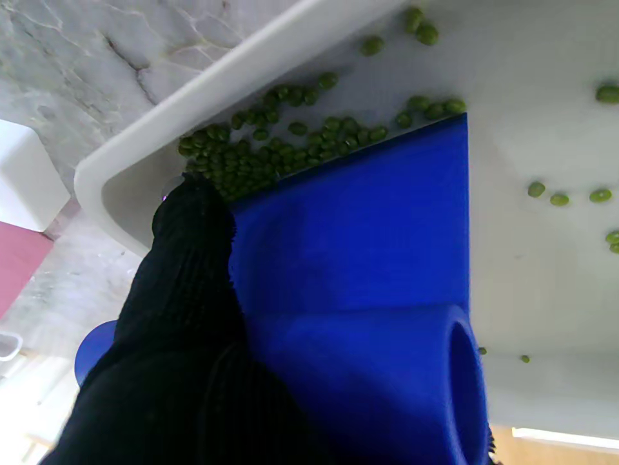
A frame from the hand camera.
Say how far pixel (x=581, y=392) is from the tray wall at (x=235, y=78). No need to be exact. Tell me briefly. Looks like 11 inches.
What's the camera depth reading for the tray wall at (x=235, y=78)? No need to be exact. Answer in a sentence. It's roughly 3 inches from the lens.
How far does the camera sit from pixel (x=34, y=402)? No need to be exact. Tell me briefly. Around 29 inches.
